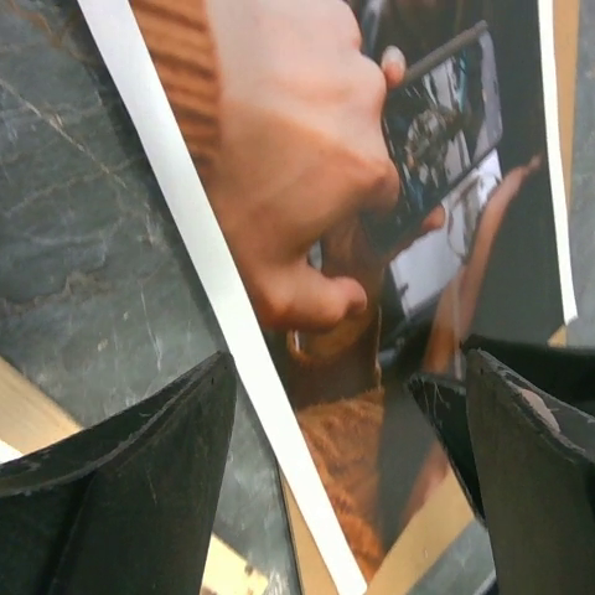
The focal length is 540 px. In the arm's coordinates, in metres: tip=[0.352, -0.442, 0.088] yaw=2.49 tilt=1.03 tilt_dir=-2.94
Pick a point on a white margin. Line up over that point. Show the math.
White margin: pixel (159, 148)
Going straight down, the gripper lands at: (203, 326)
Offset right in the picture ≈ -0.016 m
Offset up in the picture ≈ 0.063 m
Picture right, in the arm's axes = (cos(yaw), sin(yaw)) = (cos(2.49), sin(2.49)) = (-0.795, 0.606)
Picture up, in the arm's axes = (-sin(yaw), cos(yaw)) = (-0.606, -0.795)
Move = offset right * picture right + offset up * picture up = -0.016 * (-0.795, 0.606) + 0.063 * (-0.606, -0.795) = (-0.025, -0.060) m
New position = tip + move = (0.352, -0.442) + (-0.025, -0.060) = (0.327, -0.502) m
Distance to move = sqrt((-0.025)^2 + (-0.060)^2) = 0.065 m
Lined up before moving (within 0.02 m)? 0.065 >= 0.02, so no
